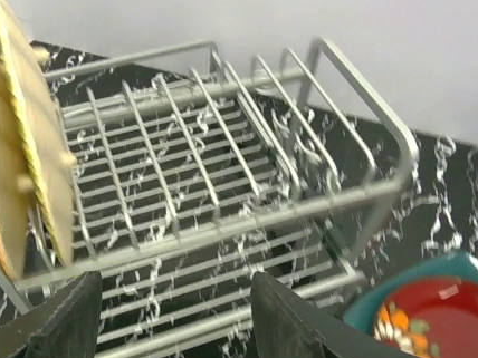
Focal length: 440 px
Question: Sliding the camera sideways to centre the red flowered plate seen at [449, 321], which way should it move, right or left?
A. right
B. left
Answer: A

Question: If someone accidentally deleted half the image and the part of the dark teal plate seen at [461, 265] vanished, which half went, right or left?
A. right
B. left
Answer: A

